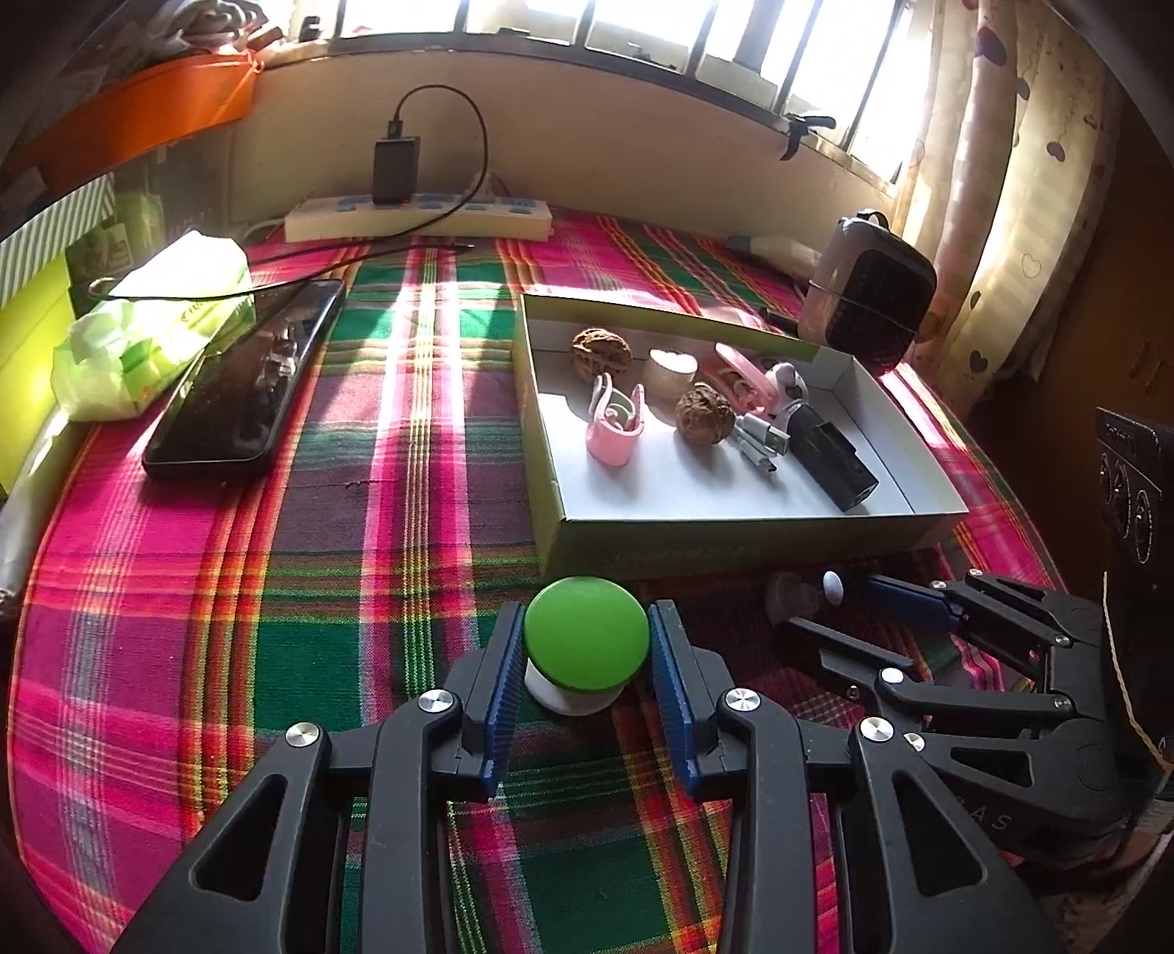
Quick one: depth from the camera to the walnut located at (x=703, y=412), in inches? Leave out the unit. 8.0
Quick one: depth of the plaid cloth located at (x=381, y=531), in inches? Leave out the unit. 5.9
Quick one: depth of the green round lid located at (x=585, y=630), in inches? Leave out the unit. 4.3
